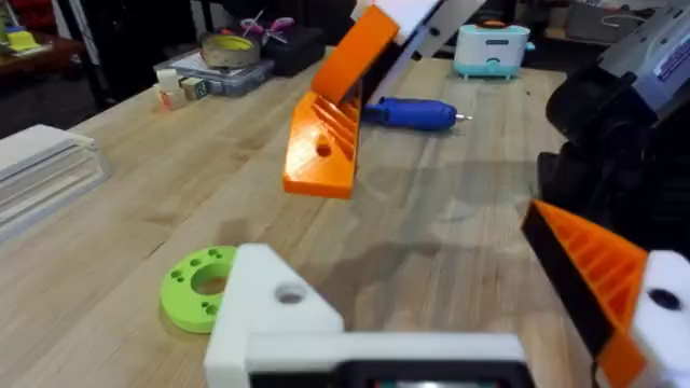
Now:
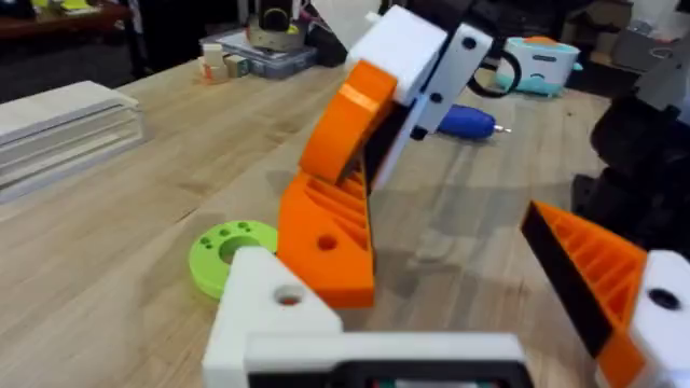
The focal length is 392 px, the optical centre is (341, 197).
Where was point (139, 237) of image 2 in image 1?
[109, 279]
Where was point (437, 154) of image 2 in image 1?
[404, 151]
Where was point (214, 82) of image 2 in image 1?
[172, 108]
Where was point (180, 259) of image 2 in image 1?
[153, 296]
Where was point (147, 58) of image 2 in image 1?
[108, 89]
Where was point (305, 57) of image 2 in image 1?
[263, 71]
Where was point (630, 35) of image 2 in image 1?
[580, 7]
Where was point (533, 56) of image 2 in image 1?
[486, 41]
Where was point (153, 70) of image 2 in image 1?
[115, 101]
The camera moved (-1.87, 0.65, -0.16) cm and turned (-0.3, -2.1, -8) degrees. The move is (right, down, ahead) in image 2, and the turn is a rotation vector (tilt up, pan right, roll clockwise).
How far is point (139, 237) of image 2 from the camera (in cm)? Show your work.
In image 1: (109, 279)
Lens distortion: small
Corrected for the turn = (109, 279) rotated by (0.3, 2.1, 8) degrees = (119, 244)
Disparity in x = 119 - 139 = -20 px
Pixels from centre = 119 - 341 = -222 px
Depth = (focal length * move right - pixels from centre * move ahead) / disparity = (392 * (-1.87) - (-222) * (-0.16)) / (-20) = (-733.04 - 35.52) / (-20) = -768.56 / (-20) = 38.4 cm
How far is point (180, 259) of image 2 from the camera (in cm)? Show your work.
In image 1: (153, 296)
Lens distortion: small
Corrected for the turn = (153, 296) rotated by (0.3, 2.1, 8) degrees = (159, 267)
Disparity in x = 159 - 180 = -21 px
Pixels from centre = 159 - 341 = -182 px
Depth = (focal length * move right - pixels from centre * move ahead) / disparity = (392 * (-1.87) - (-182) * (-0.16)) / (-21) = (-733.04 - 29.12) / (-21) = -762.16 / (-21) = 36.3 cm
